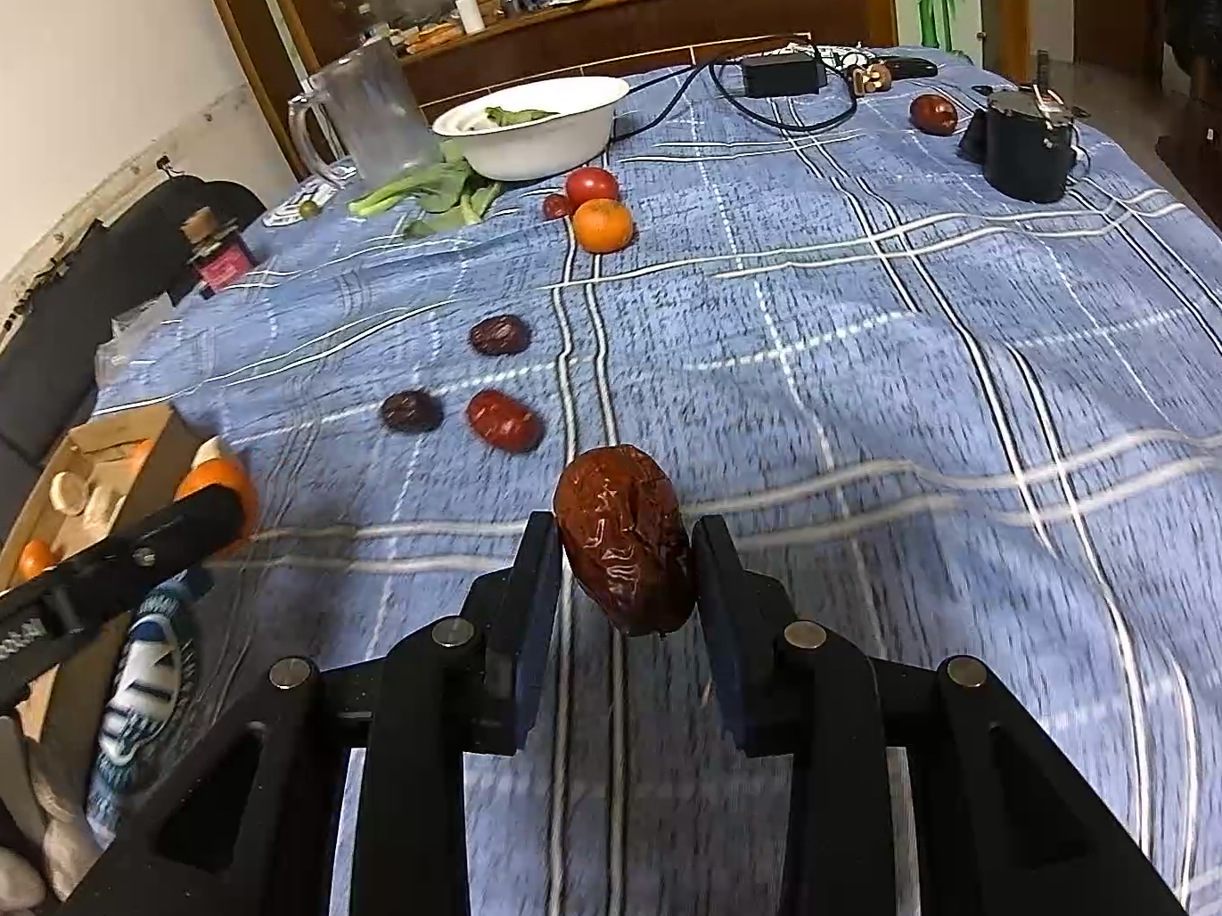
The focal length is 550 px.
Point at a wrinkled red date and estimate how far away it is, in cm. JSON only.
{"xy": [627, 549], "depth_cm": 10.8}
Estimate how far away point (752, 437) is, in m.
0.180
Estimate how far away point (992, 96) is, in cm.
23.7
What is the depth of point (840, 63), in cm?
45.1
